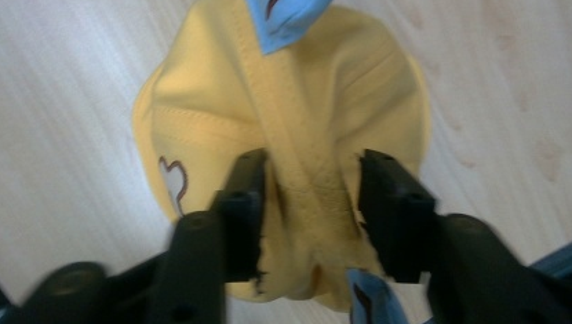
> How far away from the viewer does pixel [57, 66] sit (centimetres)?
~19.2 cm
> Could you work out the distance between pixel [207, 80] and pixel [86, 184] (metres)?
~0.151 m
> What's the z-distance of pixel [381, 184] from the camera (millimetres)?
~84 mm
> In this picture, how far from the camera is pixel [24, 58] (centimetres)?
~18.8 cm
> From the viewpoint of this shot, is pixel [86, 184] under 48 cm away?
yep
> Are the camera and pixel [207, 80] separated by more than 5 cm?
yep
